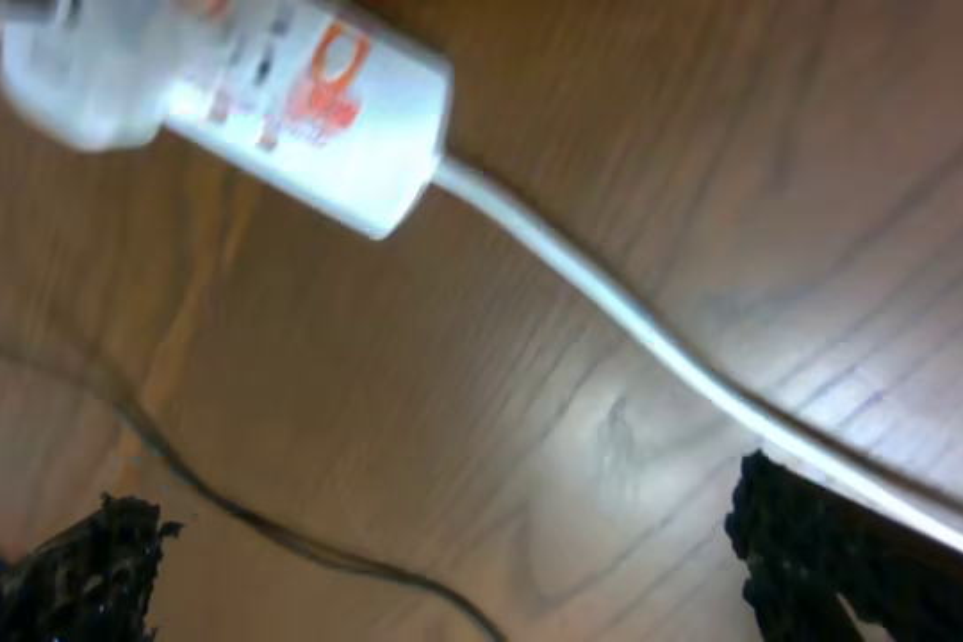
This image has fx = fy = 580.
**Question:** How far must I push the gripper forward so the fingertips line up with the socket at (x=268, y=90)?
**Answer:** Estimated 15.3 centimetres.

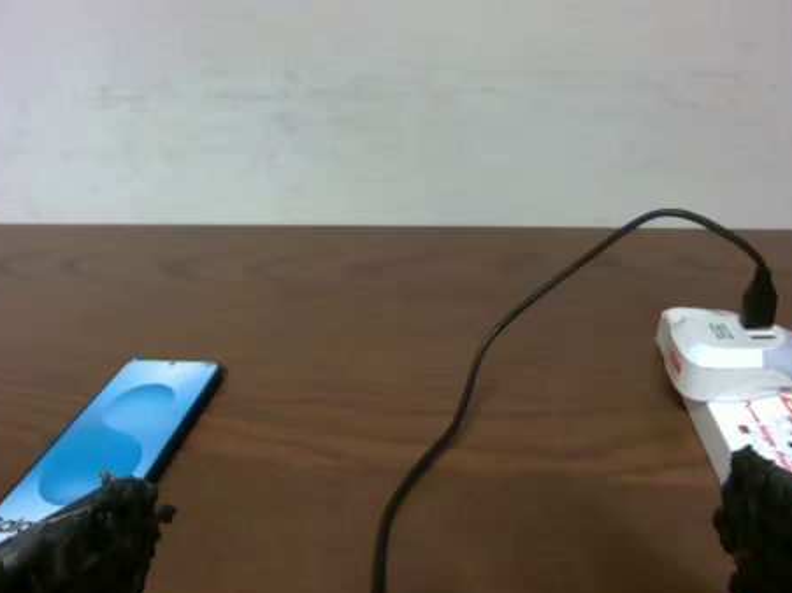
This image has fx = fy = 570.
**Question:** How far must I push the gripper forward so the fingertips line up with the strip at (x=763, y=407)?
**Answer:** Estimated 18.9 centimetres.

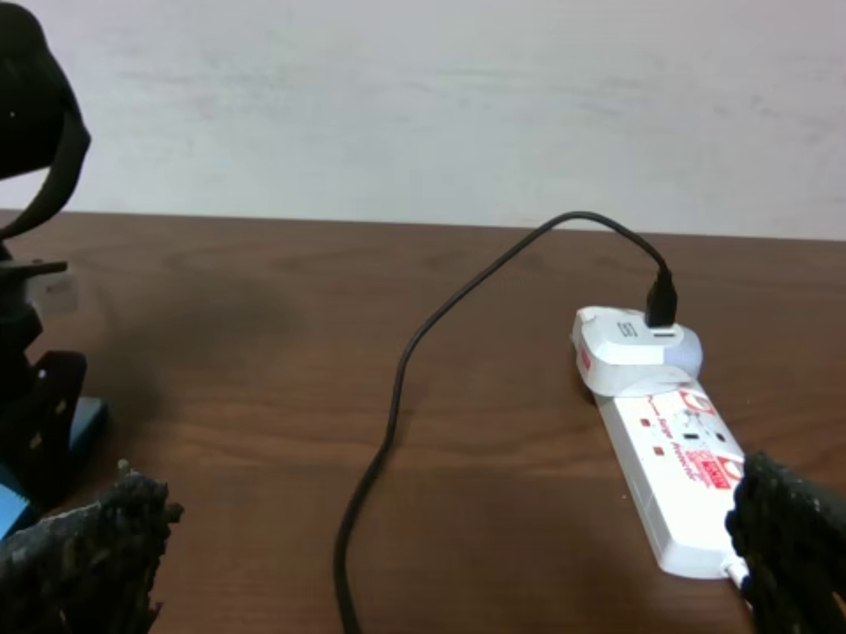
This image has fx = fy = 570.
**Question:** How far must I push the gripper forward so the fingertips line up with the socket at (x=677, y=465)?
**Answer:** Estimated 16.1 centimetres.

